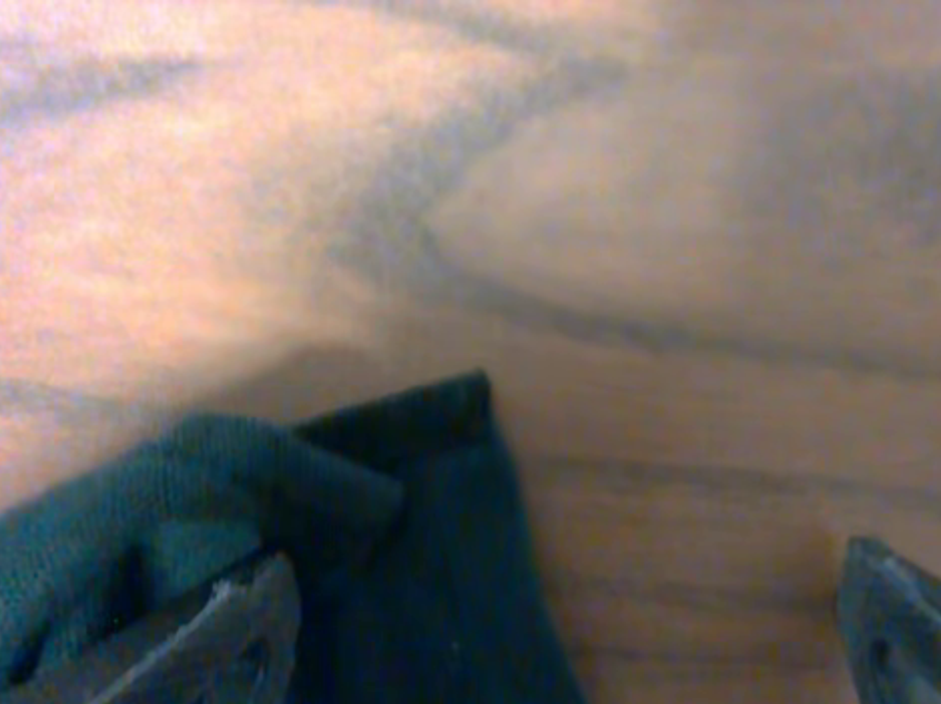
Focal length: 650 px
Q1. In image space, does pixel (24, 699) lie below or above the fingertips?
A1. Below

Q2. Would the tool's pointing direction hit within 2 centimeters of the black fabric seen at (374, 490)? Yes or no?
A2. No

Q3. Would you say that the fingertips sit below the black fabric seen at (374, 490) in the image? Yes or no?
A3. Yes

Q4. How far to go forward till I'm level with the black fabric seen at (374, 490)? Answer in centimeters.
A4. 1.0 centimeters

